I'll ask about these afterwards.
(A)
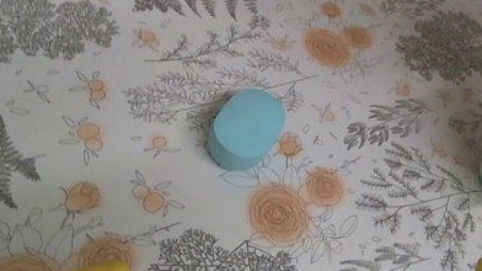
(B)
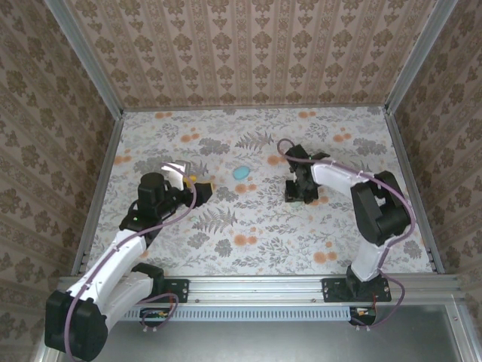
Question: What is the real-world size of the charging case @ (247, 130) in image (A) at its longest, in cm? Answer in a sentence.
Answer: Measured end to end, the charging case @ (247, 130) in image (A) is approximately 6.2 cm.

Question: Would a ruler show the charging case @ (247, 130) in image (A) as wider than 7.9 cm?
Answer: No.

